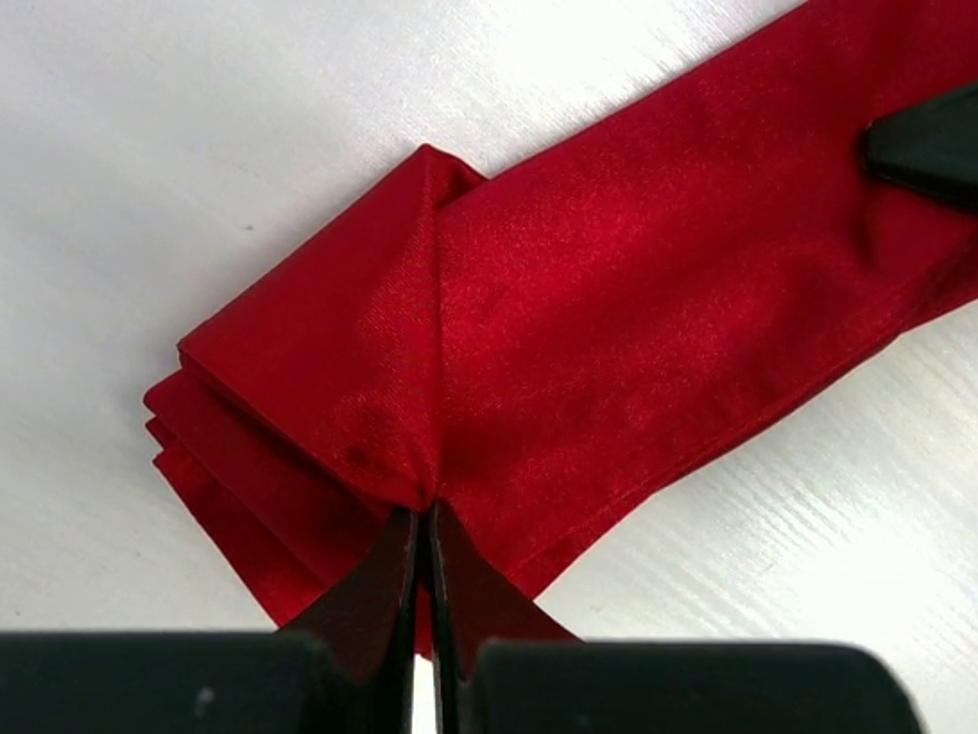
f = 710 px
Query: How far forward of the tool tip is the red napkin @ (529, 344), along the tool axis?
Result: 4 cm
Query: In this wrist-cam shot, is the red napkin right of the fingers? True or false?
Result: true
